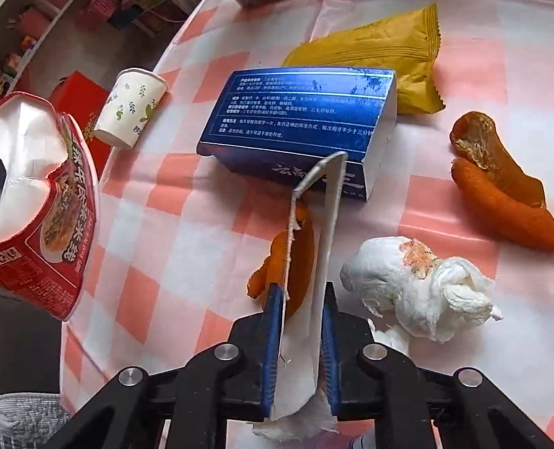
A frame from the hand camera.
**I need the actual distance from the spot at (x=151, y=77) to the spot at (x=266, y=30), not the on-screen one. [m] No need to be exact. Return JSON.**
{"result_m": 0.14}

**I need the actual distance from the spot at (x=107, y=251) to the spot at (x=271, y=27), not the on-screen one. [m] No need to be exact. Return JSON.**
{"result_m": 0.29}

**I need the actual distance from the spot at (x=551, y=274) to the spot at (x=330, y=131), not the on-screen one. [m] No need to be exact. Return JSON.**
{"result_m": 0.14}

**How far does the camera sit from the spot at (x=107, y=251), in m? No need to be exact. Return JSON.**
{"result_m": 0.30}

